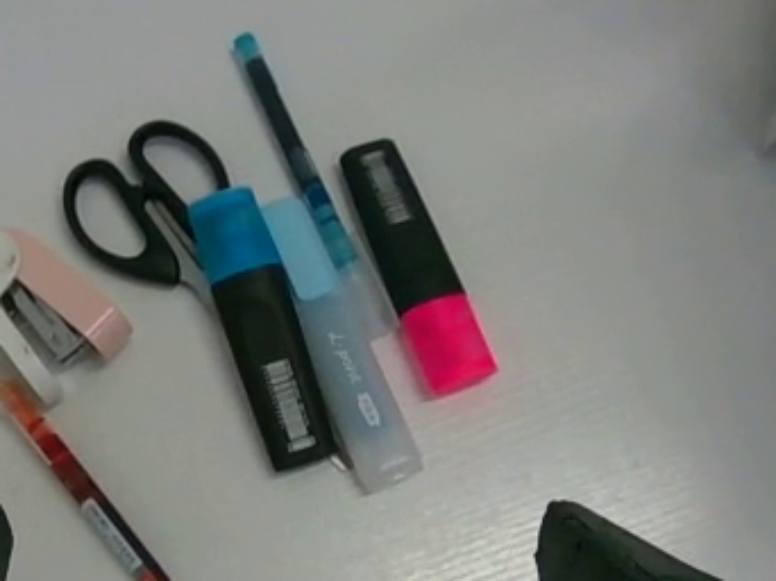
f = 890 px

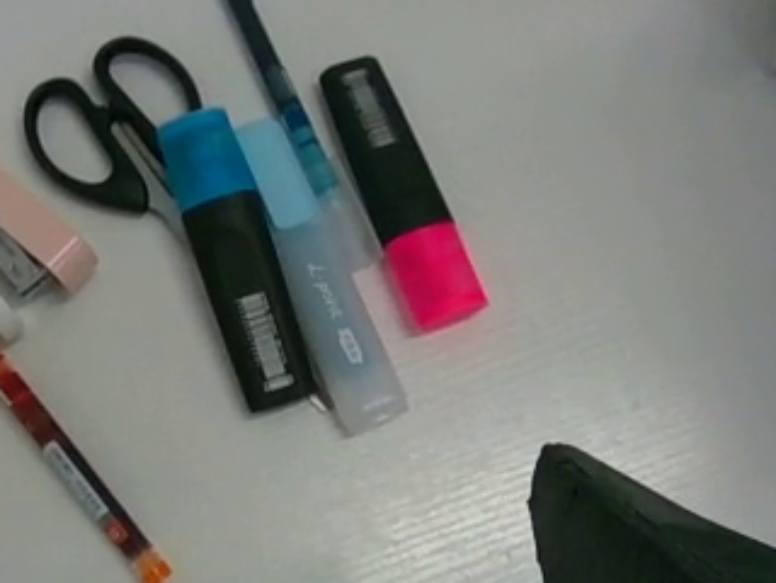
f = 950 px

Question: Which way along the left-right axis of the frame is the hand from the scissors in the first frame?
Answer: Right

